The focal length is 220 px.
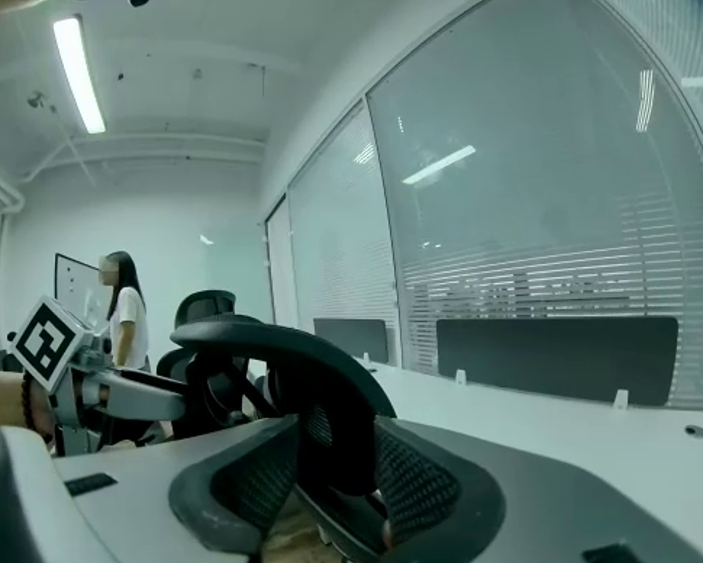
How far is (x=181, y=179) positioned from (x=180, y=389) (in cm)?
359.4

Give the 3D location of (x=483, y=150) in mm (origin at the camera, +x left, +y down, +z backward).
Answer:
(-500, -504, -720)

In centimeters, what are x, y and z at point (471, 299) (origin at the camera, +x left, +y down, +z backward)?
(-45.9, 6.1, -78.4)

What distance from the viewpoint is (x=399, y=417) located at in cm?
58.8

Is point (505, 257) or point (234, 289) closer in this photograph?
point (505, 257)

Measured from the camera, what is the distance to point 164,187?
237.8cm

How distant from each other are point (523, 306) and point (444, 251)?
374mm

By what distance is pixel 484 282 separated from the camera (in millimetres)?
744

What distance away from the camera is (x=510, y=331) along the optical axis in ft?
2.127

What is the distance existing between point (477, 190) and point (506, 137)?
0.228m

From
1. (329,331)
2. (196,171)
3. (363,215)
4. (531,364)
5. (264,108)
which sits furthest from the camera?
(196,171)

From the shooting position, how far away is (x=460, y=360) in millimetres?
786

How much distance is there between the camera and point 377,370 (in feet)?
3.444

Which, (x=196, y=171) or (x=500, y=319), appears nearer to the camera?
(x=500, y=319)

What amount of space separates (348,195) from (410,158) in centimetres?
50.0

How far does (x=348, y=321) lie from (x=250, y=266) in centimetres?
211.1

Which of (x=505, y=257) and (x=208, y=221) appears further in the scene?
(x=208, y=221)

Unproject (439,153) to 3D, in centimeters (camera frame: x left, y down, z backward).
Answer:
(-38.5, -56.1, -87.2)

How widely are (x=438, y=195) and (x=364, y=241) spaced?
0.507 m

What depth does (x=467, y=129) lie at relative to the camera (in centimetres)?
76.0

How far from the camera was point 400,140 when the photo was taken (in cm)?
104.1

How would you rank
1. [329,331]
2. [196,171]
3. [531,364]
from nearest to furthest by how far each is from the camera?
[531,364], [329,331], [196,171]

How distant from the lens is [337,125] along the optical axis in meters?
1.448
